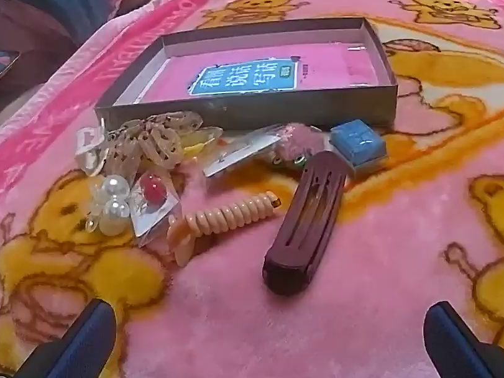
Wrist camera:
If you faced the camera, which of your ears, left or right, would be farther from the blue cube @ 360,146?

right

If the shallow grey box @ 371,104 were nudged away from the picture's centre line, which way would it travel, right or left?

right

